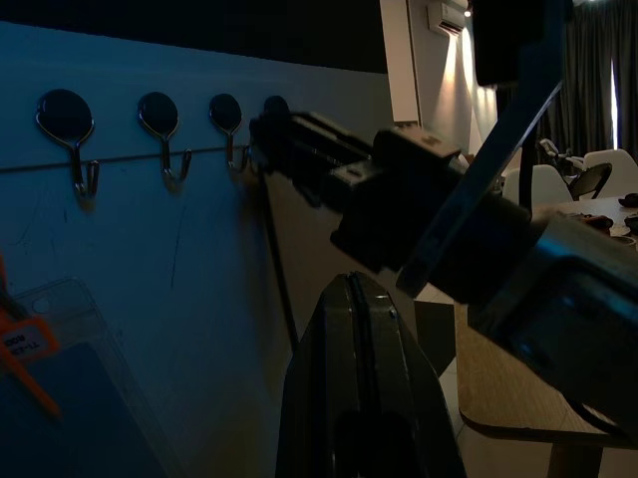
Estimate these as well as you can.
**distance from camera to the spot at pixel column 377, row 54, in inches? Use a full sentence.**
The distance from the camera to the spot at pixel column 377, row 54 is 15.5 in.

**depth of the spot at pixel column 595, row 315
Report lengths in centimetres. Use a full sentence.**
The z-distance from the camera to the spot at pixel column 595, row 315 is 12.6 cm.

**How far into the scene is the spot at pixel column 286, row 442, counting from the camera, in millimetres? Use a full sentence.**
The distance between the lens and the spot at pixel column 286, row 442 is 68 mm.

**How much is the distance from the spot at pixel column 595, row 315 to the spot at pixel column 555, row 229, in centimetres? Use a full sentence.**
The real-world distance between the spot at pixel column 595, row 315 and the spot at pixel column 555, row 229 is approximately 3.0 cm.

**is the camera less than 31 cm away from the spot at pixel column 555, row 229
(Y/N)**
Y.

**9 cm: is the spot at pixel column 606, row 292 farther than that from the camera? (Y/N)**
Y.

